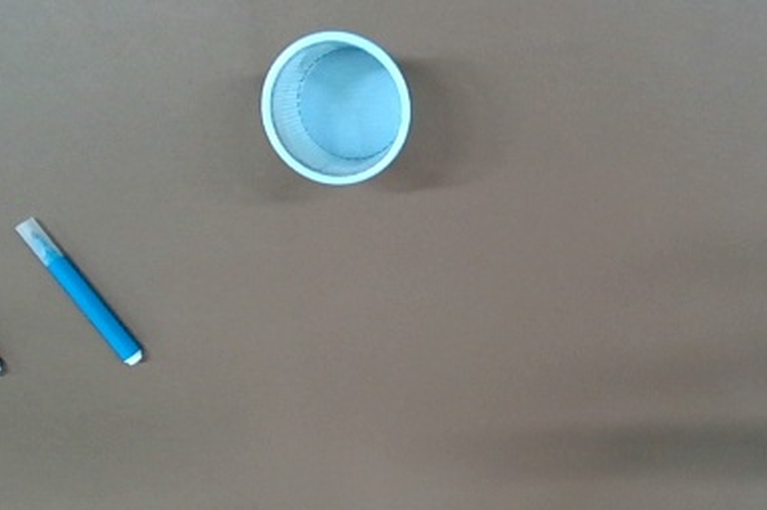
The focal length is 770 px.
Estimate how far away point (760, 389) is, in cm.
63.1
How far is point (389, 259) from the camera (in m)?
0.59
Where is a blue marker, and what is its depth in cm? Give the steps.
Position in the image: (30, 230)
Edges: (23, 221), (138, 361)
Size in the image = sqrt((138 - 23)^2 + (361 - 221)^2) = 181 px
Real size ≈ 13.5 cm
Depth = focal length * real size / size in the image = 770 * 13.5 / 181 = 57.4 cm
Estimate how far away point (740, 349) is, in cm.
62.0
